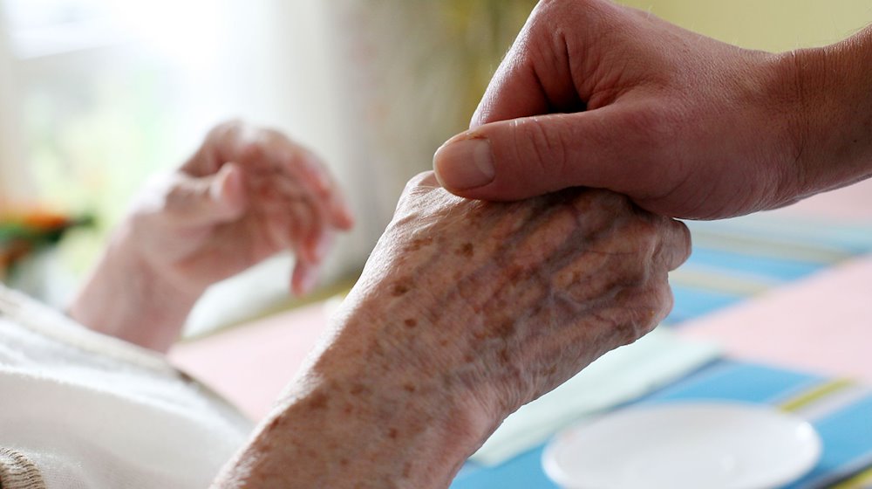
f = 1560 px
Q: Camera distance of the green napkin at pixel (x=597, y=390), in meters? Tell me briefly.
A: 0.831 meters.
